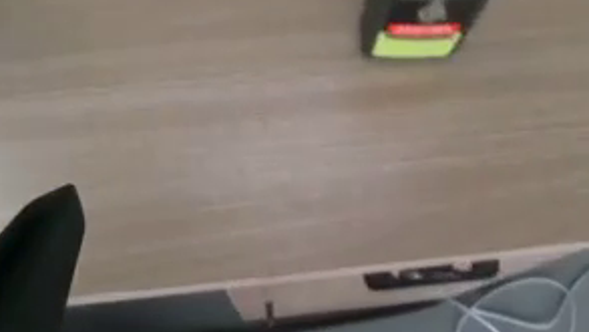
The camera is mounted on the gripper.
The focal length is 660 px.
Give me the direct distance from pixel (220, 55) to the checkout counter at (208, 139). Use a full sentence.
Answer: Taking depth into account, pixel (220, 55) and the checkout counter at (208, 139) are 0.059m apart.
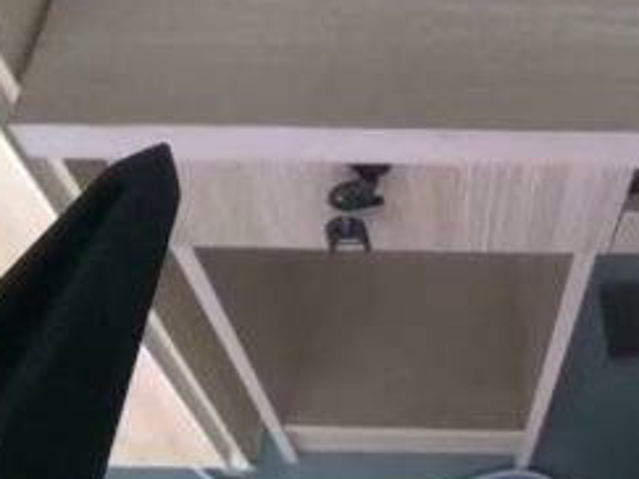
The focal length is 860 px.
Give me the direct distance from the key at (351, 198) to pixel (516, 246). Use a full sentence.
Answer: Taking depth into account, the key at (351, 198) and pixel (516, 246) are 0.132m apart.
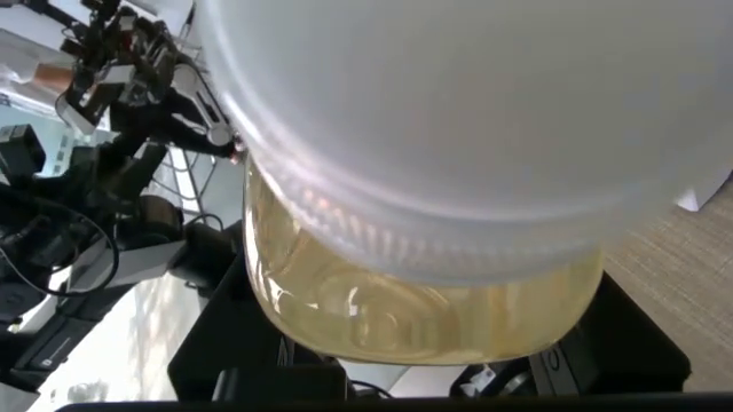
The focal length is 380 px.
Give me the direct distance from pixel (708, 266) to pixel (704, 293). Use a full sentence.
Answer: Taking depth into account, pixel (708, 266) and pixel (704, 293) are 0.018m apart.
